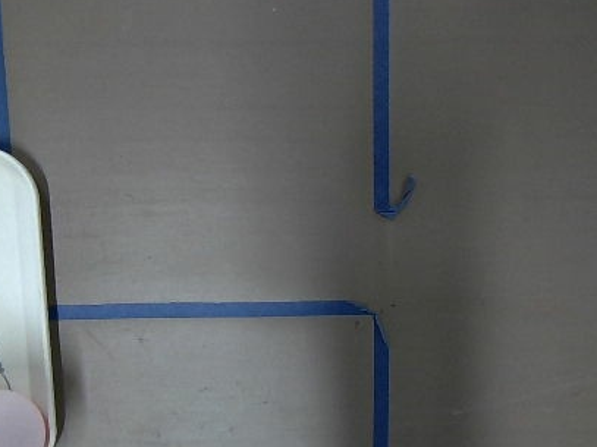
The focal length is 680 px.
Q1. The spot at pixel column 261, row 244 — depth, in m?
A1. Maybe 0.443 metres.

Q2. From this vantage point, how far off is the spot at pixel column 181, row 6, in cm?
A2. 42.5 centimetres or so.

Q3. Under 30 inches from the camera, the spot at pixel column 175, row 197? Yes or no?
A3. yes

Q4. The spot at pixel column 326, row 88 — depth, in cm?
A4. It's 43.1 centimetres away.

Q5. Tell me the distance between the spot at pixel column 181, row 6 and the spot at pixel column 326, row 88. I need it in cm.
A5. Best guess: 10.2 centimetres.

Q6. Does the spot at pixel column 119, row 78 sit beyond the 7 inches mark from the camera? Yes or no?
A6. yes

